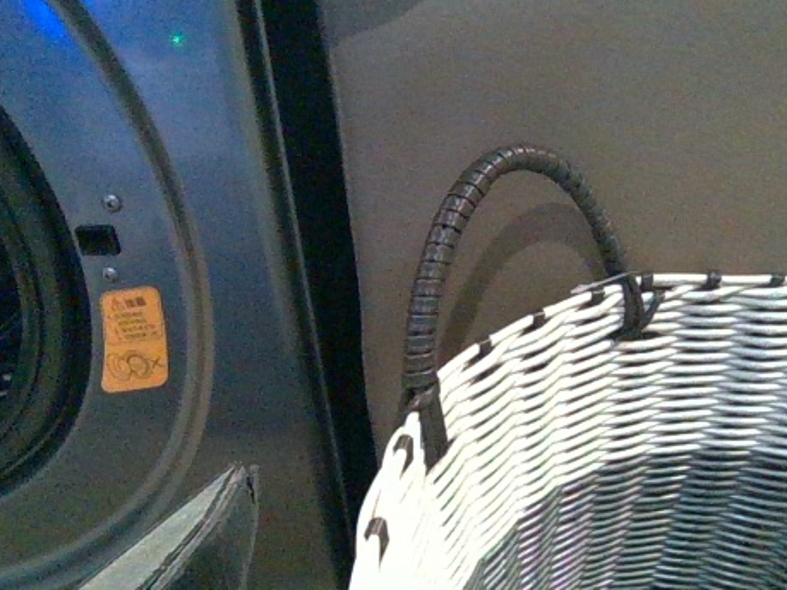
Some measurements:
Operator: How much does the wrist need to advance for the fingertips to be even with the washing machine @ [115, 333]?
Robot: Estimated 22.4 cm.
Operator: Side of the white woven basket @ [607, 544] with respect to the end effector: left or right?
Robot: The answer is right.
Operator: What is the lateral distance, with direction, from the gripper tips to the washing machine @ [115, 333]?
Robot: My estimate is 18.8 cm left.
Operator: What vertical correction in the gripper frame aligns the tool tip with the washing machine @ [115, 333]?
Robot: Shift 11.2 cm down.
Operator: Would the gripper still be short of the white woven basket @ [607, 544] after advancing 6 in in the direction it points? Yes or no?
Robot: yes
